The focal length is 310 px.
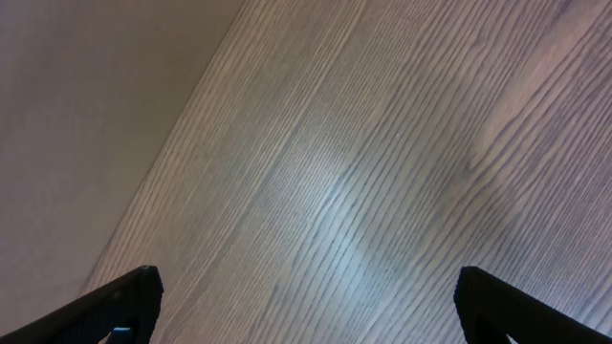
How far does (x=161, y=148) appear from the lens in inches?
18.05

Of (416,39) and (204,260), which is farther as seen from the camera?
(204,260)

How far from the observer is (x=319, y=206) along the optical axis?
390 mm

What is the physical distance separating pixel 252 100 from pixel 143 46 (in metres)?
0.14

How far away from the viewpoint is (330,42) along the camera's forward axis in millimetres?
408

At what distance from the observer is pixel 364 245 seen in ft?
1.22

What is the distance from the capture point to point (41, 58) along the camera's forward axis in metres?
0.27

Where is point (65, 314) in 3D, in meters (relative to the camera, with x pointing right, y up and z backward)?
(-0.049, -0.030, -0.063)

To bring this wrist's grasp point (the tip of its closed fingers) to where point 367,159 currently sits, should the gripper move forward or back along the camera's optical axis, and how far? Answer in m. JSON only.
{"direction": "forward", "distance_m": 0.286}

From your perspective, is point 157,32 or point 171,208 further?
point 171,208

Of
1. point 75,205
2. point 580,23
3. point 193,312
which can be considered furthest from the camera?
point 193,312

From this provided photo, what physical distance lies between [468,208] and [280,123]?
0.25 meters

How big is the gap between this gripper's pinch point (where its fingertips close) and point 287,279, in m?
0.32

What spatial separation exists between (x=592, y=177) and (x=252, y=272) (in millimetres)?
397

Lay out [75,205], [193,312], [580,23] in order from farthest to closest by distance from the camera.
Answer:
[193,312] → [75,205] → [580,23]

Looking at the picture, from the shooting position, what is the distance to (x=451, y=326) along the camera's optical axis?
0.34 meters

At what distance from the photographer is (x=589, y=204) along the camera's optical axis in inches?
12.50

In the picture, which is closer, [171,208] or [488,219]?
[488,219]

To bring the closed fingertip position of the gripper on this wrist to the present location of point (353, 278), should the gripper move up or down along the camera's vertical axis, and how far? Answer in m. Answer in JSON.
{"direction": "down", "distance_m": 0.094}

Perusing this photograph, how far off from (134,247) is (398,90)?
430 millimetres

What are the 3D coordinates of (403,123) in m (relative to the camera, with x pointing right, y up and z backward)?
(0.120, 0.057, -0.374)

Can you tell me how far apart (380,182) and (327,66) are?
0.17 meters

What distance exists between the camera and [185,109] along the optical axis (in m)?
0.46

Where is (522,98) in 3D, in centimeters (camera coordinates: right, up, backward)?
(24.5, 8.0, -34.3)

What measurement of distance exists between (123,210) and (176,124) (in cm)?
15.1

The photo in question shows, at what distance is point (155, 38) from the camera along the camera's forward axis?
14.20 inches

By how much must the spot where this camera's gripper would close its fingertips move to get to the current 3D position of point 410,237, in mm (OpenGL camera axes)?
(125, -43, -265)
